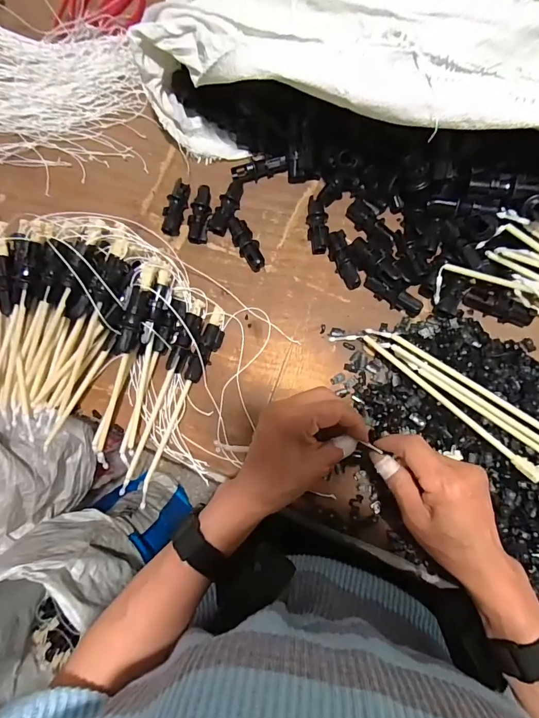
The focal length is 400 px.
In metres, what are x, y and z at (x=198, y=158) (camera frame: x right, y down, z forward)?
(-0.088, -0.250, 0.497)

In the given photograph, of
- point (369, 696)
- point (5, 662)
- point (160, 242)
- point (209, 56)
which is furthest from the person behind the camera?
point (5, 662)

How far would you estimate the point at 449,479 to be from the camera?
28.7cm

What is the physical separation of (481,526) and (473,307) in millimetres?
239

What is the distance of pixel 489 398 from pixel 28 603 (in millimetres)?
960

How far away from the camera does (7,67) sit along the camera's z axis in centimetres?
53.1

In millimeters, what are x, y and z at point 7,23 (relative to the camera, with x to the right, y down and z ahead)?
(-361, -464, 552)

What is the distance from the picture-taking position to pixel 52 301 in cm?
41.6

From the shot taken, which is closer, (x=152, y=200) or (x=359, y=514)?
(x=359, y=514)

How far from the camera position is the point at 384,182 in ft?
1.440

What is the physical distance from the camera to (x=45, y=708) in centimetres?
24.8

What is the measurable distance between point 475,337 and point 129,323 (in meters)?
0.359

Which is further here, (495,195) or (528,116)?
(495,195)

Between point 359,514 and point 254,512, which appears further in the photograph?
point 359,514

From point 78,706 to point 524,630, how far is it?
0.977ft

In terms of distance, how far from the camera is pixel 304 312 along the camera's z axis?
1.483 ft

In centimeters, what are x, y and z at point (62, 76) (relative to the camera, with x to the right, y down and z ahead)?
(-27.5, -37.4, 52.9)

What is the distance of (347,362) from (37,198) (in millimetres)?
444

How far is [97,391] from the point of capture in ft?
1.498

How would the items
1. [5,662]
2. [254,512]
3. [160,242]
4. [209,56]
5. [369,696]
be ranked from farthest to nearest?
[5,662]
[160,242]
[209,56]
[254,512]
[369,696]

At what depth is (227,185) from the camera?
493 mm

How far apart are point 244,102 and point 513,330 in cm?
39.5

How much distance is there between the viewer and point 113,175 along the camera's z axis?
50.6 cm
